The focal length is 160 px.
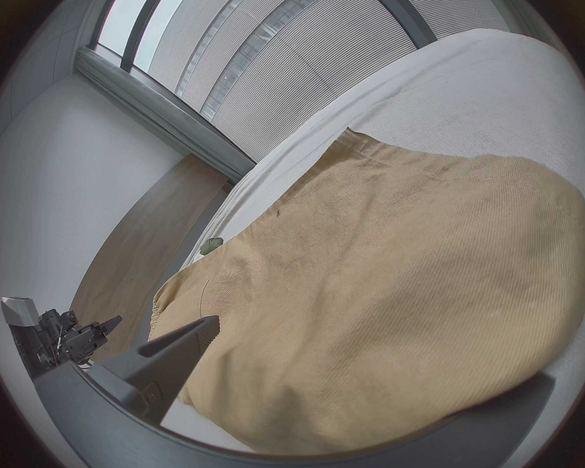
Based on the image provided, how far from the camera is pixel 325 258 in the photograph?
0.373 feet

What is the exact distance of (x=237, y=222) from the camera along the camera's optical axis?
0.401 m

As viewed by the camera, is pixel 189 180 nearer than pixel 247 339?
No

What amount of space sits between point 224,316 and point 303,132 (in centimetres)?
60.8

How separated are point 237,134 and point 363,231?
127.9 centimetres

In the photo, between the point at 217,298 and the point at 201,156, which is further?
the point at 201,156

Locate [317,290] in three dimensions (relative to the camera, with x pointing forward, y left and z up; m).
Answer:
(0.098, -0.016, -0.035)

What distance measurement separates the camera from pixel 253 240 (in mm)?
210

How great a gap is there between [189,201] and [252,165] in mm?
518

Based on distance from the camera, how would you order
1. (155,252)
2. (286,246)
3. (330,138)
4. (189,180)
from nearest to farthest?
1. (286,246)
2. (330,138)
3. (155,252)
4. (189,180)

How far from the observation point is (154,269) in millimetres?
719

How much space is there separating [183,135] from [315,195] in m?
1.326

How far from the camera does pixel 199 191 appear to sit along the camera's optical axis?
3.476 feet

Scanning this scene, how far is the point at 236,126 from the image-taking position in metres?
1.008

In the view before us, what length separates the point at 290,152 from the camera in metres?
0.432

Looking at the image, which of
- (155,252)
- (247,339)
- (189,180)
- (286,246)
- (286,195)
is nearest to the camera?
(247,339)

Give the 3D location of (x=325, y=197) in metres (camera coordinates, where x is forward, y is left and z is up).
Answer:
(0.156, -0.033, 0.036)

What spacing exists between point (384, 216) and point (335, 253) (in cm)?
4.0

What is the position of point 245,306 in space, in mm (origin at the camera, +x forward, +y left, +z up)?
(140, 44, -67)

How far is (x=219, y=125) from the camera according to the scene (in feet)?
3.339

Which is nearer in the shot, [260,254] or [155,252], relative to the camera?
[260,254]

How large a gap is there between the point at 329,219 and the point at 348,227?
2.4cm

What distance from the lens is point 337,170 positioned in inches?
6.41
